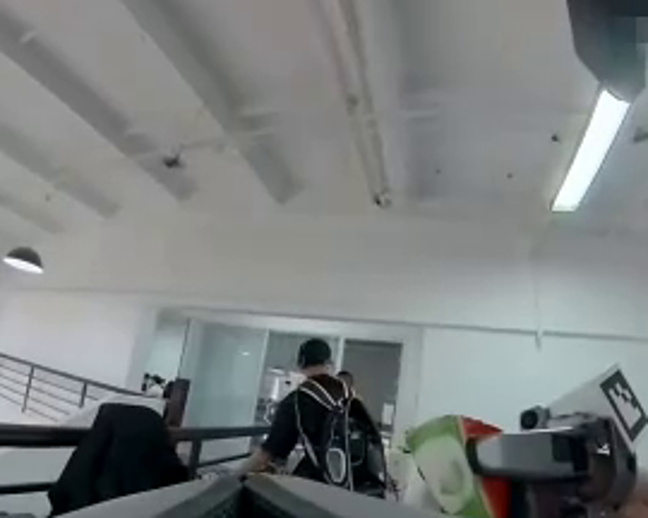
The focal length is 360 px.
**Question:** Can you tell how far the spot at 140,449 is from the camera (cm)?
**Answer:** I'd estimate 105.1 cm.

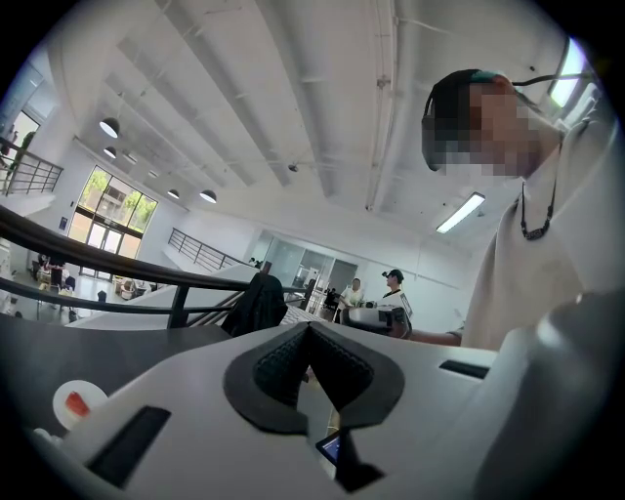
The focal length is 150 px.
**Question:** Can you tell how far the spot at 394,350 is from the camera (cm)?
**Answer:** I'd estimate 6.7 cm.

